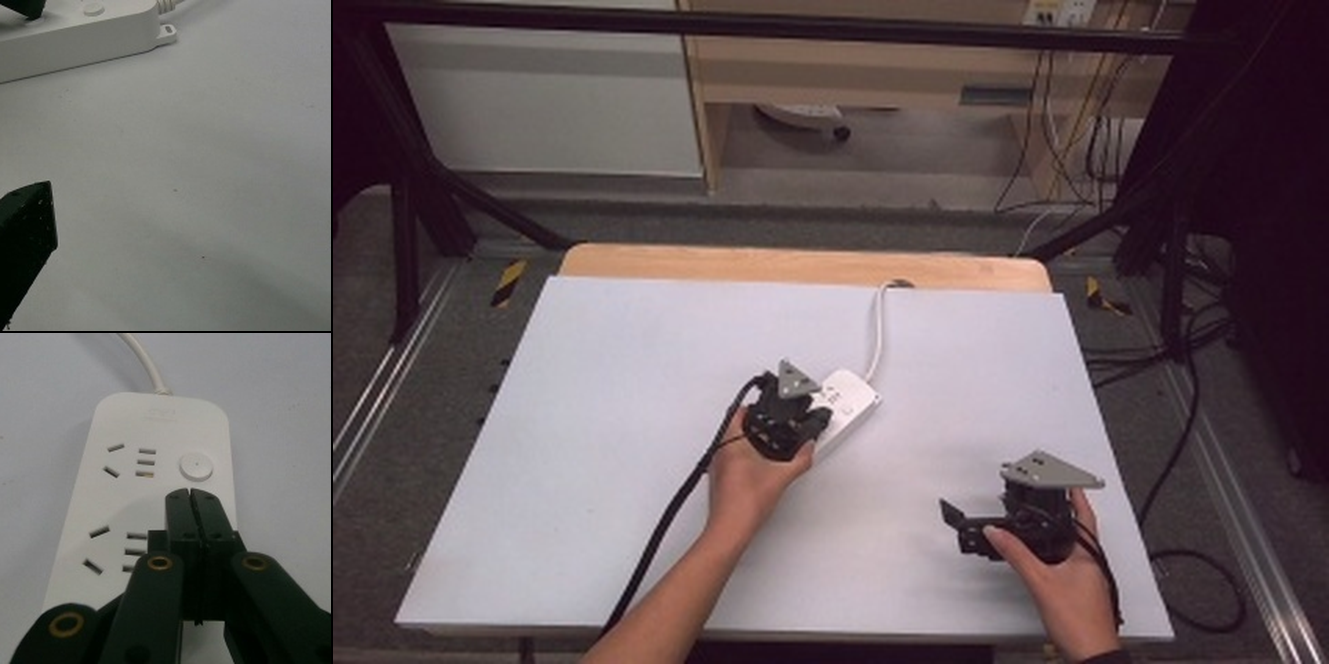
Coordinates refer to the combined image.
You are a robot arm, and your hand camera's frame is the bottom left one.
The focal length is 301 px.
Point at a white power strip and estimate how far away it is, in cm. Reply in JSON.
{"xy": [148, 492], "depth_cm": 12.4}
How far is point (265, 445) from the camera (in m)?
0.184
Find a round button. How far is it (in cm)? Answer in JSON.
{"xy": [195, 465], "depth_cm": 13.1}
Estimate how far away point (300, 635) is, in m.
0.050
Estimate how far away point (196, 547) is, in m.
0.078
